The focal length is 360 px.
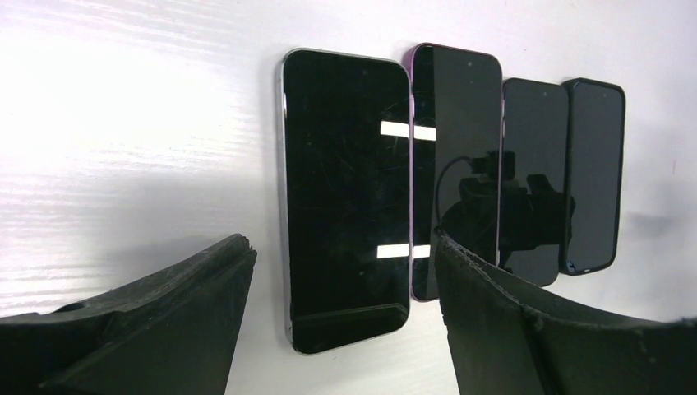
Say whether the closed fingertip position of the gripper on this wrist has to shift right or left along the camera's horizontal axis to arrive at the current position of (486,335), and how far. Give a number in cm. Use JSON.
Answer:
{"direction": "right", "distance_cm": 3.8}

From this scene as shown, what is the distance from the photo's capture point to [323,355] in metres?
0.188

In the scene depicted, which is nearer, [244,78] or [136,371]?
[136,371]

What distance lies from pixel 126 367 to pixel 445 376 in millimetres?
210

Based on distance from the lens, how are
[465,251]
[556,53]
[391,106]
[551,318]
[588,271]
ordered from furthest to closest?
[588,271] → [556,53] → [391,106] → [465,251] → [551,318]

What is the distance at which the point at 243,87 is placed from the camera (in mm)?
160

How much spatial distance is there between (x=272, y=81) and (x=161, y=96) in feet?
0.157

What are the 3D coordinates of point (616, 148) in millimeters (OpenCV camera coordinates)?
(222, -45, 298)

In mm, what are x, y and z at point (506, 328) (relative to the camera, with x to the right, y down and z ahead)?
(33, 27, 76)

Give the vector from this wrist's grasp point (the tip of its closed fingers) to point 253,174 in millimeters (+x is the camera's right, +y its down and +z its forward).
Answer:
(-41, -29, 15)

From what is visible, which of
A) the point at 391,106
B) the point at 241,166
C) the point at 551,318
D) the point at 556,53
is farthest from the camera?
the point at 556,53

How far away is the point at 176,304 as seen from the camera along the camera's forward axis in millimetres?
87

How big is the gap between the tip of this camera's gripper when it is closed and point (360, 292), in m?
0.050

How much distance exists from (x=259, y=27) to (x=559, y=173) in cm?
22.7

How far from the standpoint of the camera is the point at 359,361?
199mm

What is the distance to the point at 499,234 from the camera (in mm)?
236

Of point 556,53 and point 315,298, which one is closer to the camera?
point 315,298

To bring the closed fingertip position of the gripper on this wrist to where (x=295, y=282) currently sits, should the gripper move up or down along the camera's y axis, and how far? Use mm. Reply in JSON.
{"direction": "down", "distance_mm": 22}

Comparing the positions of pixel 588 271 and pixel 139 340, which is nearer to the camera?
pixel 139 340

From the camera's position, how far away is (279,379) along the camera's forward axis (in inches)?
6.97

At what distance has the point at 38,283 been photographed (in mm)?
130

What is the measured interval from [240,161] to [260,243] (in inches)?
1.53

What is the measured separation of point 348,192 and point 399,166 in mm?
34

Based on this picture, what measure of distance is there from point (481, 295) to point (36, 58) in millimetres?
167

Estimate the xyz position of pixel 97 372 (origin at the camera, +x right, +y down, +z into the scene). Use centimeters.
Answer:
(-4.5, 3.0, 6.2)

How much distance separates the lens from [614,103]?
0.954 feet

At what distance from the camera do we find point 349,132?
177mm
